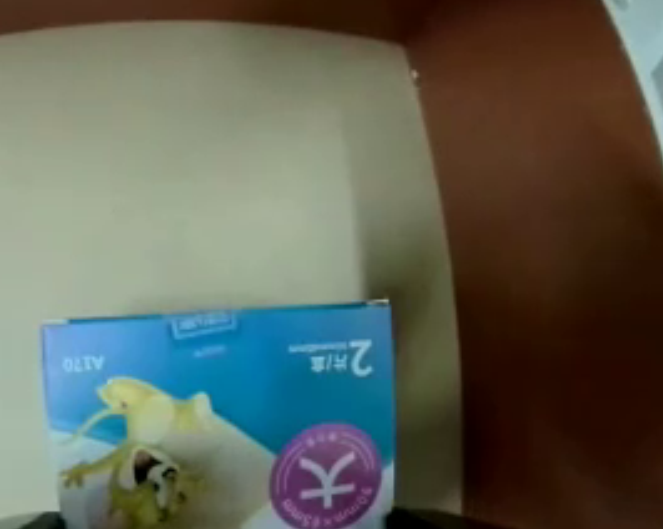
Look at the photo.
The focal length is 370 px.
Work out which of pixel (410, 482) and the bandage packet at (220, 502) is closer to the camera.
The bandage packet at (220, 502).

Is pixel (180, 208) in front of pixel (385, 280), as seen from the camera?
Yes.

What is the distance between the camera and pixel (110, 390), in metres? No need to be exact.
0.07 m.

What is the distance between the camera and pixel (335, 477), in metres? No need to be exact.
0.09 m.

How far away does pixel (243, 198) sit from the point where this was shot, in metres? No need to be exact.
0.16 m.

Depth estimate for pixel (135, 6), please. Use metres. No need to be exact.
0.15 m.

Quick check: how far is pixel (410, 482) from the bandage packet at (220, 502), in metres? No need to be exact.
0.12 m.

